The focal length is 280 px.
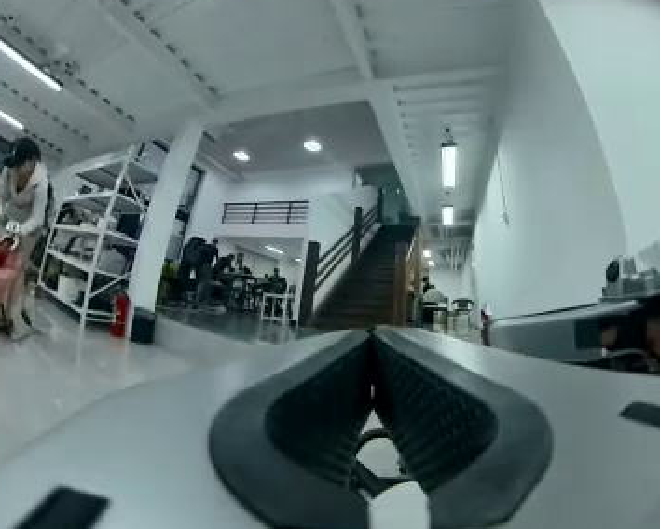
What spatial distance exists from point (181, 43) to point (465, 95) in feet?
10.37

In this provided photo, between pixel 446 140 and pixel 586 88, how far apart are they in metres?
2.88

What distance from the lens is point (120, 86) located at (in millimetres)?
2950

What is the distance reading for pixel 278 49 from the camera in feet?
7.32

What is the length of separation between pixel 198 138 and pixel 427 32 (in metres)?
3.02

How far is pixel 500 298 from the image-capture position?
3.12 metres

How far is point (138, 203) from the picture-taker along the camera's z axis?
2949 millimetres

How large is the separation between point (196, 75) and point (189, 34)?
0.63m

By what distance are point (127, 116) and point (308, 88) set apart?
3.32 meters

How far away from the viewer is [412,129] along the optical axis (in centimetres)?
325.2

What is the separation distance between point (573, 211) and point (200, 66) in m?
3.65

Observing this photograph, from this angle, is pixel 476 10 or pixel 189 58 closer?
pixel 476 10

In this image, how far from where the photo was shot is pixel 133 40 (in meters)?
1.93

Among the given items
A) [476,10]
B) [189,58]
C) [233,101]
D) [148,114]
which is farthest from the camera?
[148,114]

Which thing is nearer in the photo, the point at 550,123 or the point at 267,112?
the point at 550,123

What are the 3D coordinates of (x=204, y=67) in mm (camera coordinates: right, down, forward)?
(-1504, -2111, 2566)

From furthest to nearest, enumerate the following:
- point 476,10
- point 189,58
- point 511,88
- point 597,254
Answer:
point 189,58
point 511,88
point 476,10
point 597,254

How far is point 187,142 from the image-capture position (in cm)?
319.8

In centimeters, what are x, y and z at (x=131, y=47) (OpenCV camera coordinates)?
(-236.8, -225.5, 226.4)

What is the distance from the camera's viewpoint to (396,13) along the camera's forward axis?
165.9 centimetres

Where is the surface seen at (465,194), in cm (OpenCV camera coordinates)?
(260.4, -127.3, 491.1)

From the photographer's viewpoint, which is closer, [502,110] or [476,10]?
[476,10]

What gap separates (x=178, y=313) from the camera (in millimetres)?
3433
